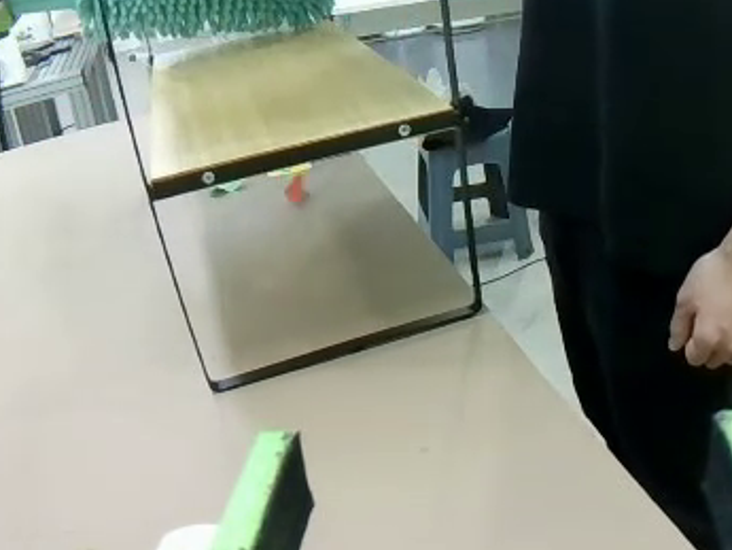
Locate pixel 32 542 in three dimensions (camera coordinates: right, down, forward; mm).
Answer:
(-212, 167, 431)

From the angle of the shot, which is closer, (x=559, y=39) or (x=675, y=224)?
(x=675, y=224)

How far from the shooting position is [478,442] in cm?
45.5

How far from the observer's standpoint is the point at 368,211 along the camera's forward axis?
2.505ft

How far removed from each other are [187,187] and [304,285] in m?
0.205

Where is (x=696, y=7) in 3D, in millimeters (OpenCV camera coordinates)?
(236, -193, 491)

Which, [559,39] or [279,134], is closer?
[279,134]

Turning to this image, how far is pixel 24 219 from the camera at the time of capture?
0.892 m

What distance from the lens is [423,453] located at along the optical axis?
1.499ft

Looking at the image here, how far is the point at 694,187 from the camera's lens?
0.557 m

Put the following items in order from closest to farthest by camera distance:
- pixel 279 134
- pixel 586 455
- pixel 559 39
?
1. pixel 586 455
2. pixel 279 134
3. pixel 559 39

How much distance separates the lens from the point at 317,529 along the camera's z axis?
0.416m

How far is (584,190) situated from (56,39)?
276.1 cm

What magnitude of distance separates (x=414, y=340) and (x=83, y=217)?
0.496 meters

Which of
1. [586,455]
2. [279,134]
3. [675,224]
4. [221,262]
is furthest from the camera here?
[221,262]

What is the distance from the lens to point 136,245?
773mm

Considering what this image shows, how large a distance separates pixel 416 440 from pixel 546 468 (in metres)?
0.083

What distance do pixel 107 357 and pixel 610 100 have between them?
45.8 cm

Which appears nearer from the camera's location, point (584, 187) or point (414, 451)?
point (414, 451)

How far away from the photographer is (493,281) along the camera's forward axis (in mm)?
2334

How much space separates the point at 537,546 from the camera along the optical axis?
0.378 meters

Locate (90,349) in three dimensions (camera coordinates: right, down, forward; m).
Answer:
(-0.233, 0.064, 0.616)

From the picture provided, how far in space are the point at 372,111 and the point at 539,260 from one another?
1952 millimetres
